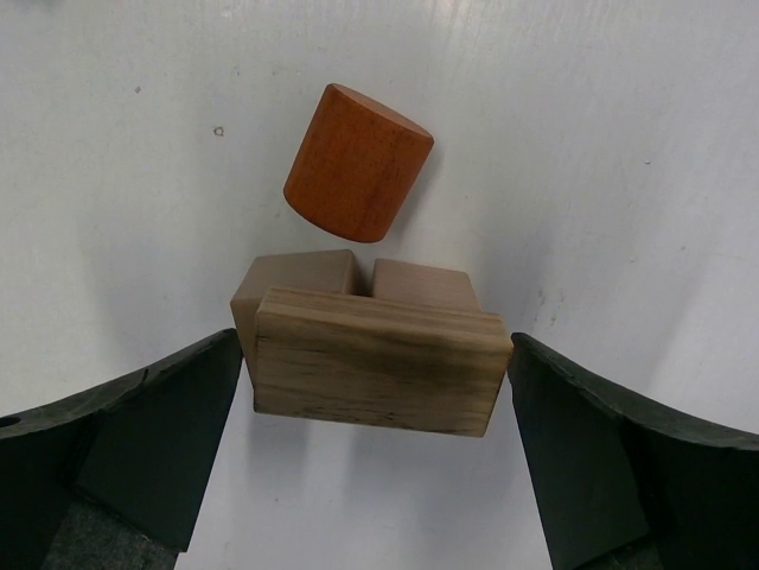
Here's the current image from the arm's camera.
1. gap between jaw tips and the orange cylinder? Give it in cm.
6.3 cm
